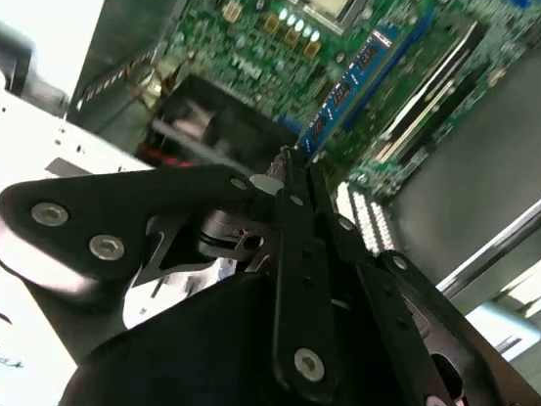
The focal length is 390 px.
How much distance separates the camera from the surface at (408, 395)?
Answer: 6.8 centimeters
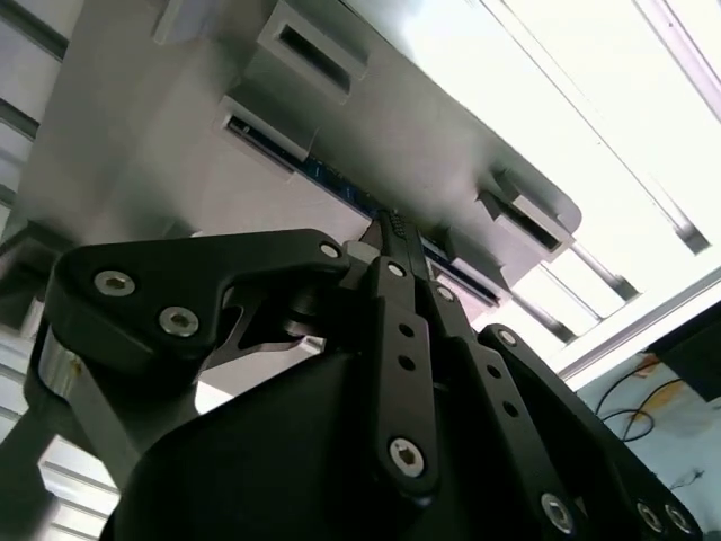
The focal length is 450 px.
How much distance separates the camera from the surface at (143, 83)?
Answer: 17.4 centimeters
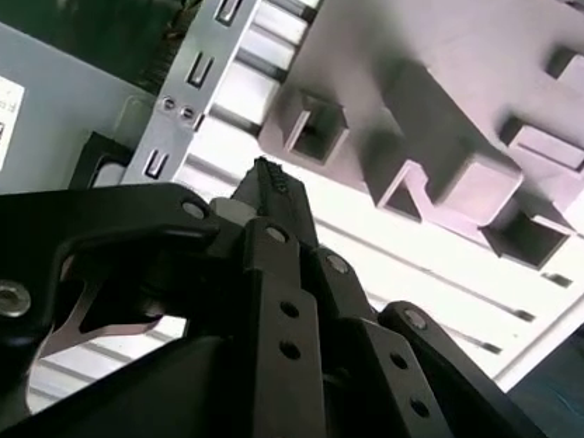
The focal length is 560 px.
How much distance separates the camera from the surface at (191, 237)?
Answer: 11.1 centimeters
